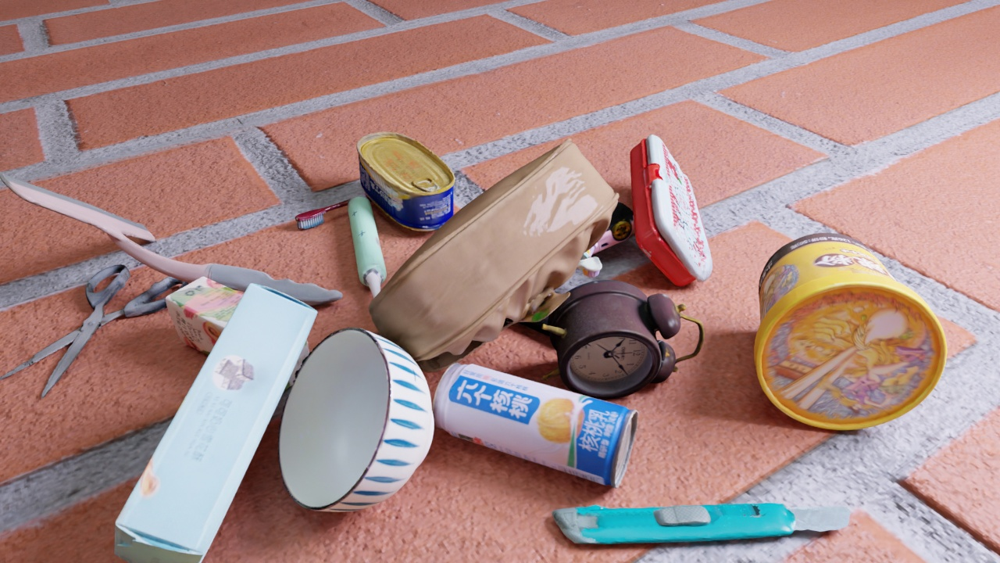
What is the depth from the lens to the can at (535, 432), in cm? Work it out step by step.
Edge pixels: (434, 392), (631, 452)
Real size parallel to the image plane: about 14.2 cm
Size in the image = sqrt((631 - 434)^2 + (452 - 392)^2) = 206 px
Focal length: about 720 px
Distance from the camera = focal length * real size / size in the image = 720 * 14.2 / 206 = 49.6 cm
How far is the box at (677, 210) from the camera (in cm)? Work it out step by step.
Edge pixels: (643, 139), (684, 286)
Real size parallel to the image plane: about 15.2 cm
Size in the image = sqrt((684 - 643)^2 + (286 - 139)^2) = 153 px
Distance from the camera = focal length * real size / size in the image = 720 * 15.2 / 153 = 71.5 cm
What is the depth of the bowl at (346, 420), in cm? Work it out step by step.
Edge pixels: (353, 327), (353, 511)
Real size parallel to the image plane: about 12.2 cm
Size in the image = 511 - 327 = 184 px
Distance from the camera = focal length * real size / size in the image = 720 * 12.2 / 184 = 47.7 cm
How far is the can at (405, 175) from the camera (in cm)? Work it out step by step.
Edge pixels: (358, 141), (449, 219)
Real size parallel to the image plane: about 12.9 cm
Size in the image = sqrt((449 - 358)^2 + (219 - 141)^2) = 120 px
Distance from the camera = focal length * real size / size in the image = 720 * 12.9 / 120 = 77.4 cm
